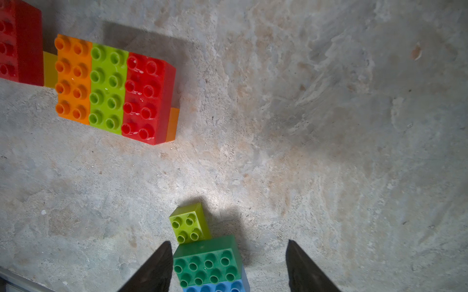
From the camera's view, the hand is located, with respect to the lime square brick seen at 189,224, on the right.
Moving the green brick seen at 108,75 over to the lime square brick seen at 189,224 requires a horizontal shift in the frame to the right.
The lime square brick seen at 189,224 is the target; the vertical direction the green brick seen at 108,75 needs to travel in the image is down.
